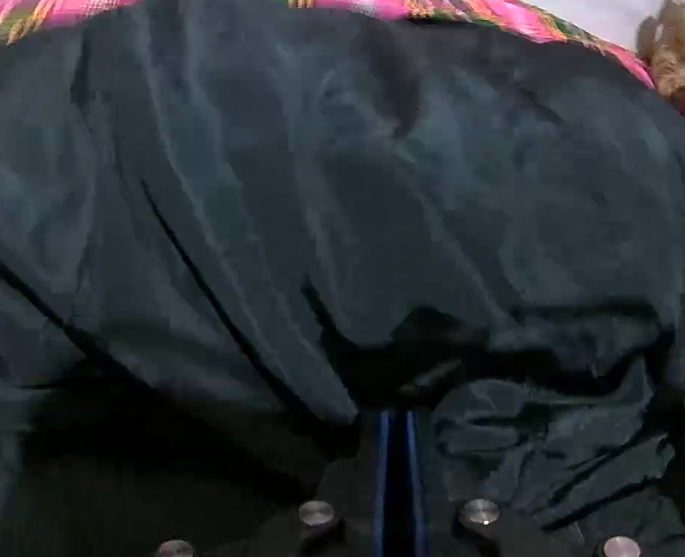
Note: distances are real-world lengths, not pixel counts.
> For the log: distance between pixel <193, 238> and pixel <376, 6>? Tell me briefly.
Estimated: 450 millimetres.
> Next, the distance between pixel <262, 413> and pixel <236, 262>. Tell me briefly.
Approximately 37 millimetres.
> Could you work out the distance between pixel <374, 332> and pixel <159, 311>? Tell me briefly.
Best guess: 53 millimetres.
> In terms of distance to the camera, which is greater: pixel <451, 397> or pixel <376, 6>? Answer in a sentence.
Pixel <376, 6> is further away.
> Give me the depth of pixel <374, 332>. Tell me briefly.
Roughly 112 millimetres from the viewpoint.
